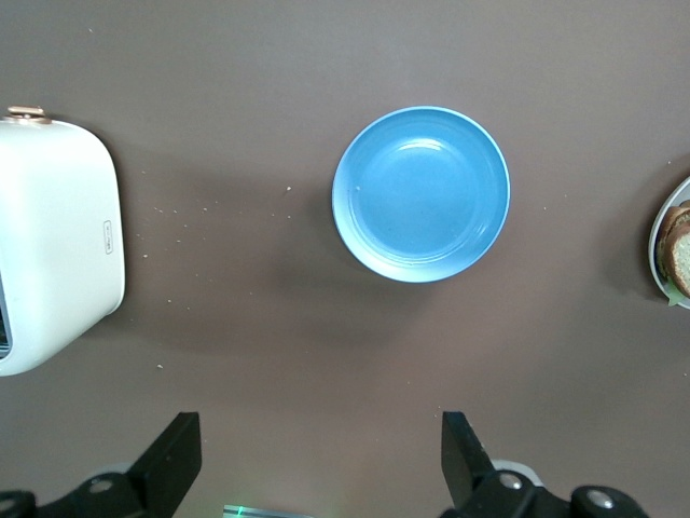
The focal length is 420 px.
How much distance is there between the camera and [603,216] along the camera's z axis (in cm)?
49.6

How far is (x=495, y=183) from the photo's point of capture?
18.29 inches

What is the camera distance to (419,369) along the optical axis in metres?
0.567

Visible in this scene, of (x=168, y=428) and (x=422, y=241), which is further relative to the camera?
(x=422, y=241)

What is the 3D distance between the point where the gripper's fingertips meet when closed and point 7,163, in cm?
34.1

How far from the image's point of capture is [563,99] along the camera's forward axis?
0.454m

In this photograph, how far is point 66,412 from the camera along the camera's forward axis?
0.591 metres

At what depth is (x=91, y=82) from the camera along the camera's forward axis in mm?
448

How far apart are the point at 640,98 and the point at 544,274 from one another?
8.61 inches

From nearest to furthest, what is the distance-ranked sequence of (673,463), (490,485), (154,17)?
(490,485) < (154,17) < (673,463)

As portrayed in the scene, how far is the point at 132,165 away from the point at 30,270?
17.1 centimetres

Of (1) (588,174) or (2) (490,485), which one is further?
(1) (588,174)

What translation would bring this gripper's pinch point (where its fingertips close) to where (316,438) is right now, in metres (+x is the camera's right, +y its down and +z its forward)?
(-0.036, 0.192, 0.442)

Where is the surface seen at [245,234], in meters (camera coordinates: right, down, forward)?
(-0.125, -0.035, 0.504)

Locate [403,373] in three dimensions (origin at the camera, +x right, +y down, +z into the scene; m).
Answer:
(0.075, 0.150, 0.569)

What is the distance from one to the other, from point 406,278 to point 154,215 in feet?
1.017

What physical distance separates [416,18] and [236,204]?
0.280m

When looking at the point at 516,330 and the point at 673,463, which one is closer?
the point at 516,330

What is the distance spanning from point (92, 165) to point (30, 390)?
1.194ft

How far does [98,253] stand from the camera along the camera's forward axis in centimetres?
44.6

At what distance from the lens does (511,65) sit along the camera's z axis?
0.443 m

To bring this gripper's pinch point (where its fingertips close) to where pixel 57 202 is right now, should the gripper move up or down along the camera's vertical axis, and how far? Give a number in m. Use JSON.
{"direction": "up", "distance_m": 0.118}

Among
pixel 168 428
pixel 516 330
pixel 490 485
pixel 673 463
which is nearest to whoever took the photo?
pixel 490 485

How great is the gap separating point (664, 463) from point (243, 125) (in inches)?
29.87

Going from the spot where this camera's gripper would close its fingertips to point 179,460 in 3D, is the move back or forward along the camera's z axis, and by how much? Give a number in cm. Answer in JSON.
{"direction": "back", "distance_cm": 3.2}

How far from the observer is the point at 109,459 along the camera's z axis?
2.031 feet

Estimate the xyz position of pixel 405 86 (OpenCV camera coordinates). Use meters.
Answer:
(0.062, -0.191, 0.450)
